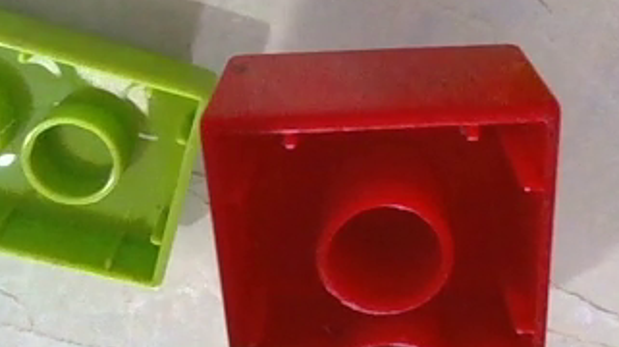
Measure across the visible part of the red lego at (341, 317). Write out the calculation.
Actual span ≈ 3.2 cm
Endpoints: (226, 317), (544, 317)
Apparent span = 544 − 226 = 318 px
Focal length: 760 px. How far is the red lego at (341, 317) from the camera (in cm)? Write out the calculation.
Distance from the camera = focal length × actual span / apparent span = 760 × 3.2 / 318 = 7.6 cm
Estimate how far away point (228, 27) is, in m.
0.11
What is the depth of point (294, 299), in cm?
8.1
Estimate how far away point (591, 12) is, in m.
0.11
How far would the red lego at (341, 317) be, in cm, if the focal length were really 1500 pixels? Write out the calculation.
Distance from the camera = focal length × actual span / apparent span = 1500 × 3.2 / 318 = 15.1 cm
